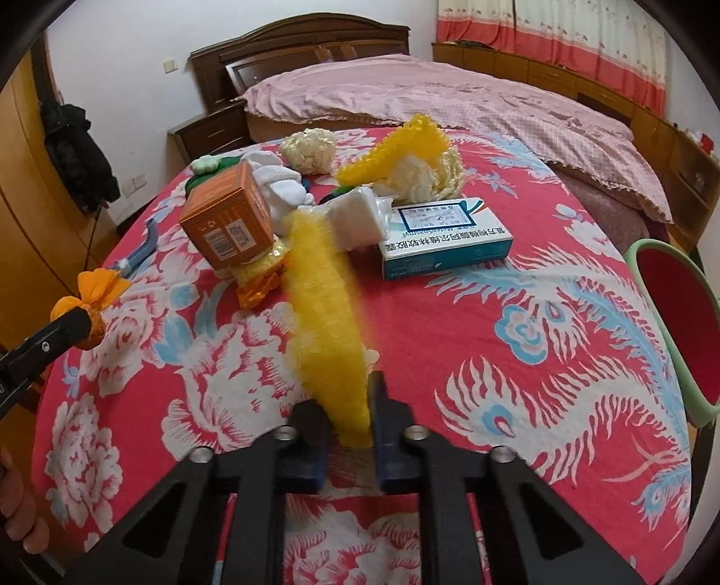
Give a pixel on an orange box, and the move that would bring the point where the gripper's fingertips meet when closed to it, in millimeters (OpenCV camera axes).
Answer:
(227,216), offset (-71, -87, 8)

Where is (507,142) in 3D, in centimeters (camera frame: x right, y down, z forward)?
(22.7, -24.6, 31.3)

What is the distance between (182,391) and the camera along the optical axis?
0.454ft

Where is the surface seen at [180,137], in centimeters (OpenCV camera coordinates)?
(-95.7, -94.2, 109.3)

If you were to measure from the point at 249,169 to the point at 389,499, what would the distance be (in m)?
0.201

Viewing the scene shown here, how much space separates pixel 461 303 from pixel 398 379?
5.9 centimetres

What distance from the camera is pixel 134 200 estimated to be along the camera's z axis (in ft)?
4.385

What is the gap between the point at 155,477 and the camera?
10.5 centimetres

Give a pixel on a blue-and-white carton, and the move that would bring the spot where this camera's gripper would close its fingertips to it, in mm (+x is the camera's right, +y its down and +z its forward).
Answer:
(443, 238), offset (52, -78, 29)

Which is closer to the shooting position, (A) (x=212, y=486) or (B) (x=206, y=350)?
(A) (x=212, y=486)

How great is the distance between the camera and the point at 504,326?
14.0 centimetres

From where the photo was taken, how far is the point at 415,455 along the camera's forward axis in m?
0.072

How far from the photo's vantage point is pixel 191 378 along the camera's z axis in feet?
0.470

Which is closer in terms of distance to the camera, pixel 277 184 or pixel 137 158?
pixel 277 184

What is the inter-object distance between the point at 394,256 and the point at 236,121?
1.678 m

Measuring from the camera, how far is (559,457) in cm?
9.1

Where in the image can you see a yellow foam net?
[324, 305]

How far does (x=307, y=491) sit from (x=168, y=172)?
2064mm

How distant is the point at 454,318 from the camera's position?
0.147m

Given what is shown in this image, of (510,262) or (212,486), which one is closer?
(212,486)
